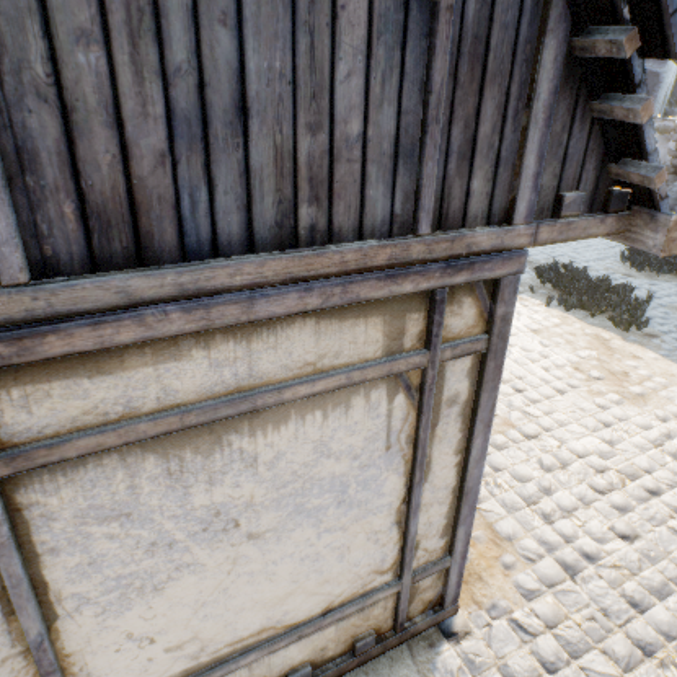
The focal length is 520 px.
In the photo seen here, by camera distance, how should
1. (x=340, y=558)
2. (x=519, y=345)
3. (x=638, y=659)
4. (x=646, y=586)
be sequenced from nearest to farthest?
1. (x=340, y=558)
2. (x=638, y=659)
3. (x=646, y=586)
4. (x=519, y=345)

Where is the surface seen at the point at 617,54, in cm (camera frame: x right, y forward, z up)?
(122, 213, 124)

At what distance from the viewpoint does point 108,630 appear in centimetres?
268

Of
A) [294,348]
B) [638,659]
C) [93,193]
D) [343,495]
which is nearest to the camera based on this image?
[93,193]

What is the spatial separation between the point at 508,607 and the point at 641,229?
309cm

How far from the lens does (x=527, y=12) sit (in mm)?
2132

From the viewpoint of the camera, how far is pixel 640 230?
2.92 m

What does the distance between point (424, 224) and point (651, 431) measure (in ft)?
17.4

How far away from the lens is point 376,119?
6.81 feet

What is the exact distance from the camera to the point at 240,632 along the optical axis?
123 inches

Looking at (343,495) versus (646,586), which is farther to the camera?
(646,586)

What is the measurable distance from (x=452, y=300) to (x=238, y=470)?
135 centimetres

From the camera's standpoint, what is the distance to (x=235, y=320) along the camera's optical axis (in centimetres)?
214

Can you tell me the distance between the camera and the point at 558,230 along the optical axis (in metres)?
2.75

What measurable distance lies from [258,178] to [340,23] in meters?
0.63

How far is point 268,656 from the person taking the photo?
3361 mm

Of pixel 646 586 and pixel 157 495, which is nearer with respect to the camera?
pixel 157 495

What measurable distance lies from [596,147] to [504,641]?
3.54 metres

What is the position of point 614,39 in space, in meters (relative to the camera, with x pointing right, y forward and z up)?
(1.18, 2.08, 1.28)

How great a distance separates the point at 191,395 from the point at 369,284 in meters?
0.90

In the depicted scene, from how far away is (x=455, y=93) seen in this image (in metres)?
2.17

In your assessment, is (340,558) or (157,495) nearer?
(157,495)

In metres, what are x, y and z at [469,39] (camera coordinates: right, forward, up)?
(0.55, 2.08, 1.25)
